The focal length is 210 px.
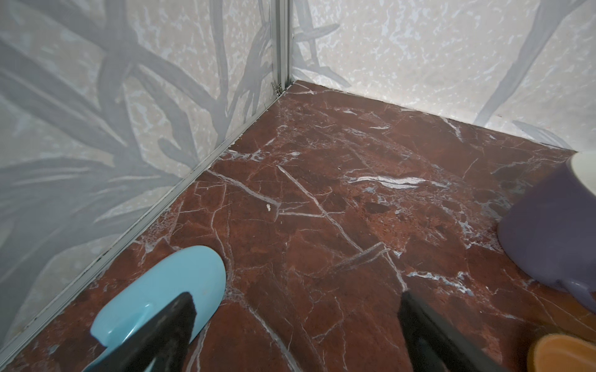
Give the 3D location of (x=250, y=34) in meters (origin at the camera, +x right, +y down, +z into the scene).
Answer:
(-0.078, -0.240, 0.354)

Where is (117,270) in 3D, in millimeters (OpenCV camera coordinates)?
(-159, 70, 184)

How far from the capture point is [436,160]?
29.3cm

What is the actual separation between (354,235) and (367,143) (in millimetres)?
151

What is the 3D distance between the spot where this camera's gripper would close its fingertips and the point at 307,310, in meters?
0.09

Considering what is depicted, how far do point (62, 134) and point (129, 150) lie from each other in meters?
0.06

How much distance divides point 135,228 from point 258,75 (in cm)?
31.9

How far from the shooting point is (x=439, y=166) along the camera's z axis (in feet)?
0.94

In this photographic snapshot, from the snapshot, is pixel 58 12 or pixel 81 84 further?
pixel 81 84

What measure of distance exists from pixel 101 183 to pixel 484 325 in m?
0.38

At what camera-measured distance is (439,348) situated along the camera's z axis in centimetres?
6.9

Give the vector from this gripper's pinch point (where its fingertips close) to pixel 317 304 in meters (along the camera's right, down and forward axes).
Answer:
(0.018, 0.042, 0.080)

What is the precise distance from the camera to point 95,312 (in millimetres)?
162

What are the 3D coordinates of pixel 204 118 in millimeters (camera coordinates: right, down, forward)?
(-142, -96, 320)

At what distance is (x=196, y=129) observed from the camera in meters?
0.31

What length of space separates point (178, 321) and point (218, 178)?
19.0 centimetres

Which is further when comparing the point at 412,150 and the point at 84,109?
the point at 412,150

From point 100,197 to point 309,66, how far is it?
1.338ft

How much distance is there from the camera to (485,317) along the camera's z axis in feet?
0.56

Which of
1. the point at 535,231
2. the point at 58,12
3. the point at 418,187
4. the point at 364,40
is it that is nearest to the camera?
the point at 58,12

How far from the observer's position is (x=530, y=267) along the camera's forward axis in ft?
0.62

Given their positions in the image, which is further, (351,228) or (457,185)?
(457,185)

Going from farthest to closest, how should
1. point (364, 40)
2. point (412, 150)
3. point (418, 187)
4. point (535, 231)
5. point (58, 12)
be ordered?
point (364, 40)
point (412, 150)
point (418, 187)
point (535, 231)
point (58, 12)

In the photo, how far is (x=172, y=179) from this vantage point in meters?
0.30

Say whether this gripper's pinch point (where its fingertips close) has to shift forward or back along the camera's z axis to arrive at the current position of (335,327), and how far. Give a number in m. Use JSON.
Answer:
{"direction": "forward", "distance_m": 0.070}

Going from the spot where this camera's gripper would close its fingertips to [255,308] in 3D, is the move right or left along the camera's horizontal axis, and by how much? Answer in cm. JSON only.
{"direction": "left", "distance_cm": 3.3}

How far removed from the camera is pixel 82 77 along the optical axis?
18.2 centimetres
